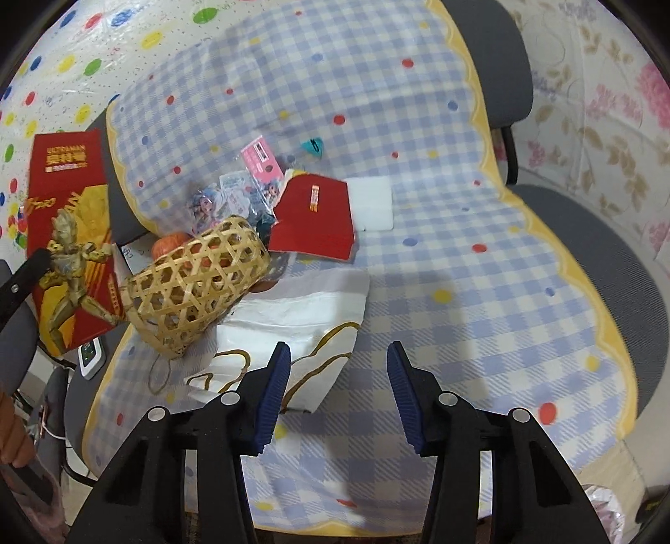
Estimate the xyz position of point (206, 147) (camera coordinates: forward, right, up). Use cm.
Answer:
(28.9, -18.5, 19.4)

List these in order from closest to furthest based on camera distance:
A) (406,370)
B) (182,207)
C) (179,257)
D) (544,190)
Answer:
(406,370) < (179,257) < (544,190) < (182,207)

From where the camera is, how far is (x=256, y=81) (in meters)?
0.256

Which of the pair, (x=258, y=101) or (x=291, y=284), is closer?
(x=291, y=284)

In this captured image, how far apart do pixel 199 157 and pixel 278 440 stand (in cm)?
35.9

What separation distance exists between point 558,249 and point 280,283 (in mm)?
284

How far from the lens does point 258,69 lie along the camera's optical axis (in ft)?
0.806

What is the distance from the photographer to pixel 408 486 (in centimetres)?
11.2

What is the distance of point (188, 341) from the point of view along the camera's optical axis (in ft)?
0.661

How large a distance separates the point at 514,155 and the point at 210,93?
462 mm

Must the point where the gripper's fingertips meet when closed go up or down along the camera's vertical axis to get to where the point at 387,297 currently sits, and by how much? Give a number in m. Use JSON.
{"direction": "up", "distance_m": 0.026}

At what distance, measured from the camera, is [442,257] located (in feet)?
0.753

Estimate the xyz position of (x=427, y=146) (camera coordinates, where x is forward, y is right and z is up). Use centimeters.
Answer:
(30.8, 12.4, 19.3)

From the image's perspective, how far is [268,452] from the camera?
13.6 centimetres

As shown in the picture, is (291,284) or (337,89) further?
(337,89)

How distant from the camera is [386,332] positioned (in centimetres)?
18.5

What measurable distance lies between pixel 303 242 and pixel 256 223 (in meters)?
0.096

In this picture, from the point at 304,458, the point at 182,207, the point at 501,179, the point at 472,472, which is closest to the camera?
the point at 472,472

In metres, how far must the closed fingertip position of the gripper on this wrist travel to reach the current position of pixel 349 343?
0.043

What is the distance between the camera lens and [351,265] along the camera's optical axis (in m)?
0.248

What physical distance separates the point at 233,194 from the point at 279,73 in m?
0.180

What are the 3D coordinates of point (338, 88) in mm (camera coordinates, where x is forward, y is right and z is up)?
(264, 1, 255)

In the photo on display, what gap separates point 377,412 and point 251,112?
1.218ft

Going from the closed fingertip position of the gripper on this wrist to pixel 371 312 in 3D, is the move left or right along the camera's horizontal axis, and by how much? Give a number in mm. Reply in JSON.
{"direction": "right", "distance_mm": 25}

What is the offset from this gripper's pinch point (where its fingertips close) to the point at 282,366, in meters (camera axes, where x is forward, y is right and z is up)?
(-0.027, -0.024, 0.003)

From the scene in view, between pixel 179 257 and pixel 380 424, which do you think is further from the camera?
pixel 179 257

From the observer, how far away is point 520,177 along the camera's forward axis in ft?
1.409
